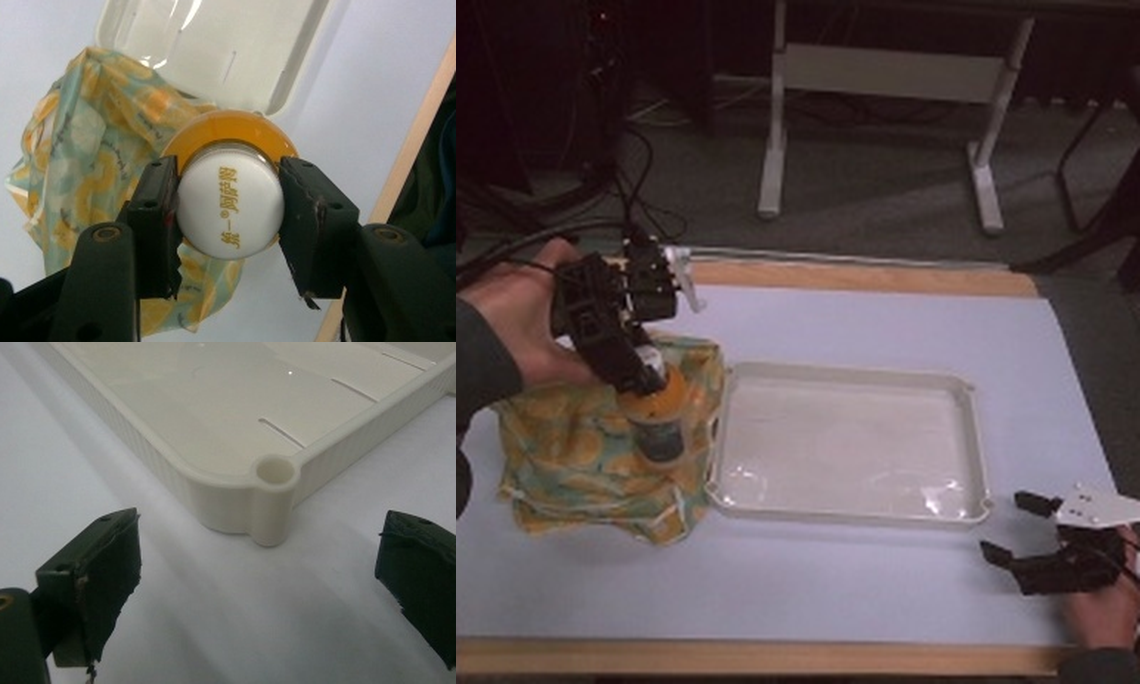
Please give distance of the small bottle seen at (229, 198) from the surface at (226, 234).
0.4 in
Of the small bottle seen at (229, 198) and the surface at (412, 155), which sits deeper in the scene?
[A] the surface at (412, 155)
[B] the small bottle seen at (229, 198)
A
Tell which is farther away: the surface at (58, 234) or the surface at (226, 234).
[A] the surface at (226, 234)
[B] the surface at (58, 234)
B
